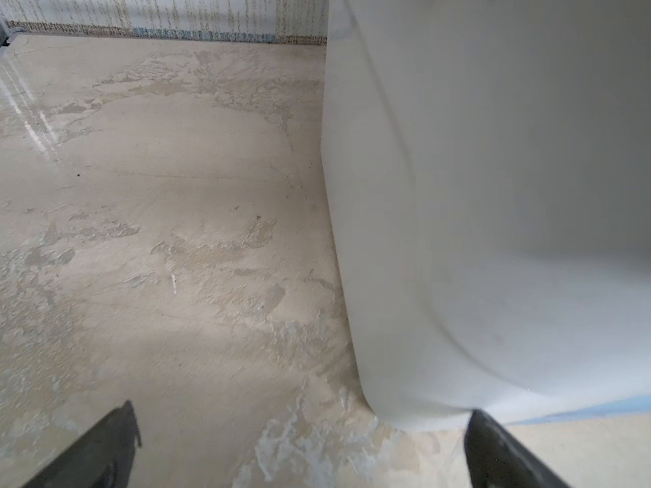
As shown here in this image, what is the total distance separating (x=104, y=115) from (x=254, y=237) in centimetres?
16.7

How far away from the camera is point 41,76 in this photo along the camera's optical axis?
27.3cm

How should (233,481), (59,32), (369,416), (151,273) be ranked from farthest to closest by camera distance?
1. (59,32)
2. (151,273)
3. (369,416)
4. (233,481)

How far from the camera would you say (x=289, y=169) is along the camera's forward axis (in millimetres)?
244

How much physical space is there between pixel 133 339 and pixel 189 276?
0.041 metres

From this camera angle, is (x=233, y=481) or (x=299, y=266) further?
(x=299, y=266)

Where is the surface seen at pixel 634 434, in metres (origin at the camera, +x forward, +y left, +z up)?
(0.173, -0.144, -0.084)

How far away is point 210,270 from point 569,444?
0.633ft

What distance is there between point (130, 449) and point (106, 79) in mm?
302

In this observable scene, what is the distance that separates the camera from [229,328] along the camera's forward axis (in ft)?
0.566

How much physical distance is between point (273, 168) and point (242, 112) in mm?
68

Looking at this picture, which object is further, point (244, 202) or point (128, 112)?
point (128, 112)

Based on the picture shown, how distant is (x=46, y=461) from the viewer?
0.131m

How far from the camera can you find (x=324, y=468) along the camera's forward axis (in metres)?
0.145

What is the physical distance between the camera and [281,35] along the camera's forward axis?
36.3 centimetres

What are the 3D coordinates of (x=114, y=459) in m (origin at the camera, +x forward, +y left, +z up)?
(0.082, 0.053, -0.051)

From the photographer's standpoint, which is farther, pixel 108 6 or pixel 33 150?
pixel 108 6

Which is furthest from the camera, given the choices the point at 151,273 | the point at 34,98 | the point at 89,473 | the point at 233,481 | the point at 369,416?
the point at 34,98

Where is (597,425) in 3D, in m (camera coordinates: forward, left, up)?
(0.173, -0.128, -0.080)

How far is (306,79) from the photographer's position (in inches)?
12.41

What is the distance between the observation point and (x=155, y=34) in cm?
33.4

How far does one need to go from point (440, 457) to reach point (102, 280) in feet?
0.615

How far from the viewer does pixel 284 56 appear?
33.5 cm
